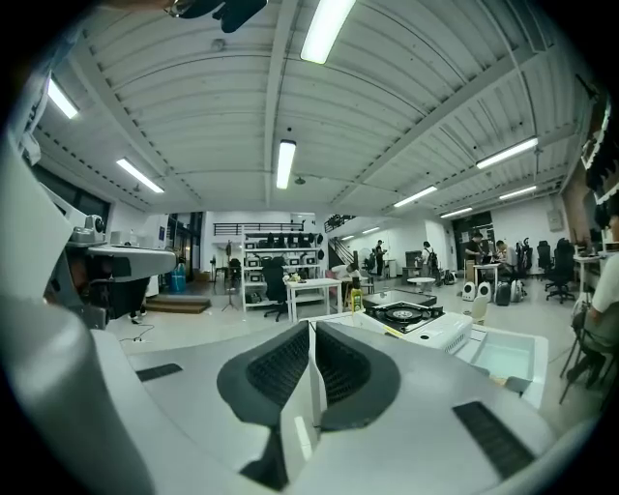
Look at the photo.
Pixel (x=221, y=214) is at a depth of 15 ft.
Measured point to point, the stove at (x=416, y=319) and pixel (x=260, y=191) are 13 ft apart.
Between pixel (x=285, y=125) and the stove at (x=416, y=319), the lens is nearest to the stove at (x=416, y=319).
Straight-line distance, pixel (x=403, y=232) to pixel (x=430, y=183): 6 ft.
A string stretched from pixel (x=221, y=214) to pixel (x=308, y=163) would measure 13 ft.
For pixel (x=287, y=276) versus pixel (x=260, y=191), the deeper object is pixel (x=260, y=191).
